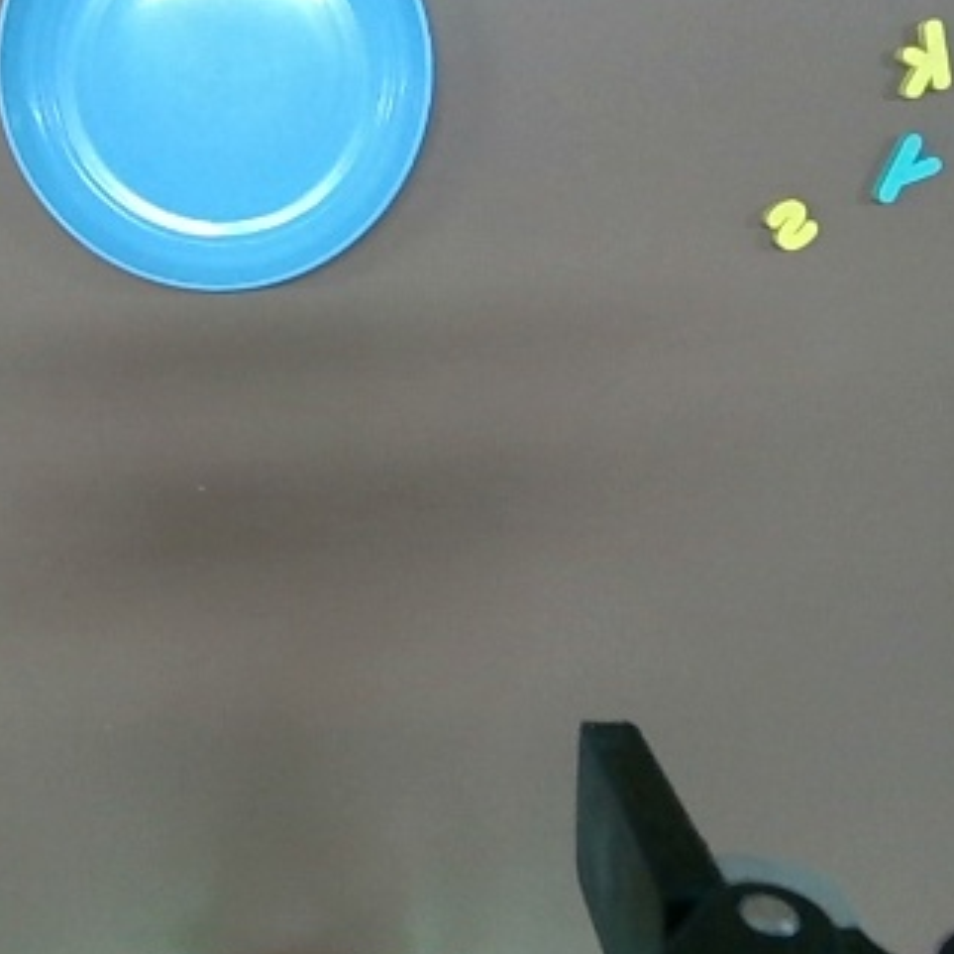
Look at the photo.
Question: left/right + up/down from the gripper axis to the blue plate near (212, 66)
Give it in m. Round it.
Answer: Left by 0.04m, then up by 0.14m.

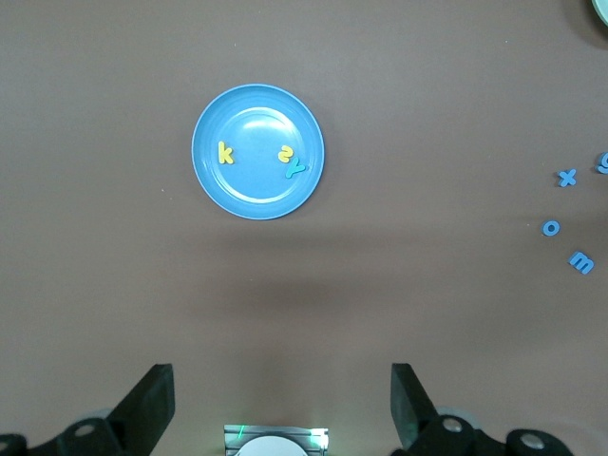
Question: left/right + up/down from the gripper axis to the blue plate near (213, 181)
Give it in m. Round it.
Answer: Left by 0.13m, then up by 0.10m.

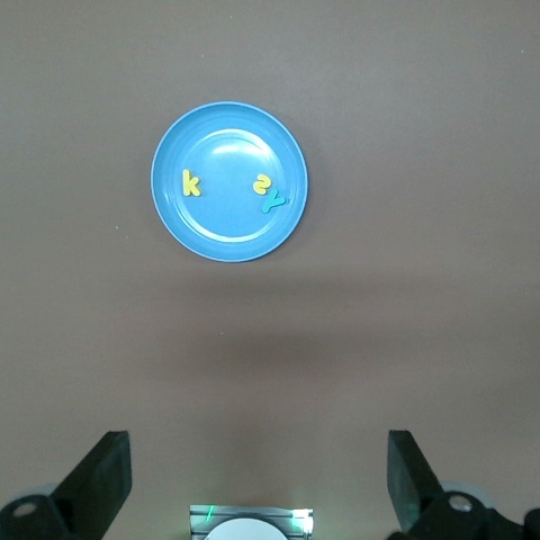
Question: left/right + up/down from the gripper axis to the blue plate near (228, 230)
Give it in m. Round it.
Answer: Left by 0.07m, then up by 0.09m.

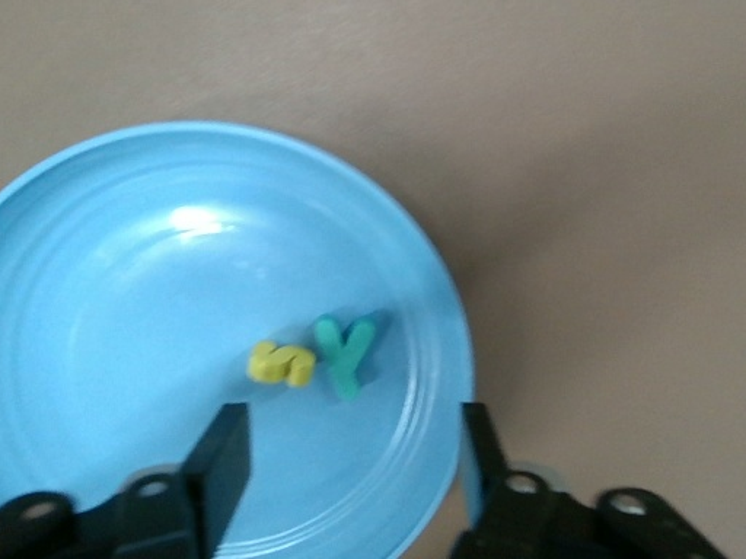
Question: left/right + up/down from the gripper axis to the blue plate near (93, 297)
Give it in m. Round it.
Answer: Left by 0.10m, then up by 0.03m.

